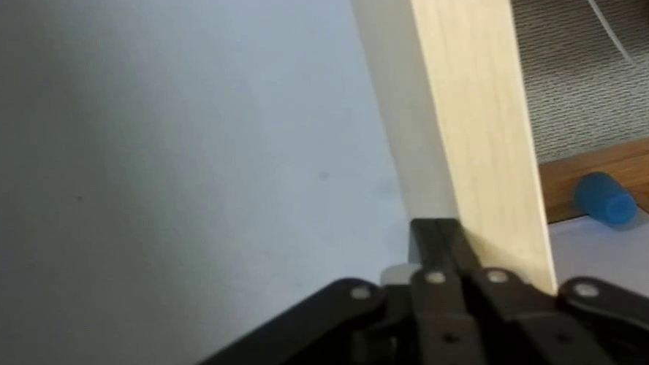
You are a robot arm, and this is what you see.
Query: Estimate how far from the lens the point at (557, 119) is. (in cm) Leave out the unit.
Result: 90.3
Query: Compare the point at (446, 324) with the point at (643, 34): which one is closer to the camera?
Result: point at (446, 324)
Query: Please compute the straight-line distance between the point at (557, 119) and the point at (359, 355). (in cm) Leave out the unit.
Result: 88.5
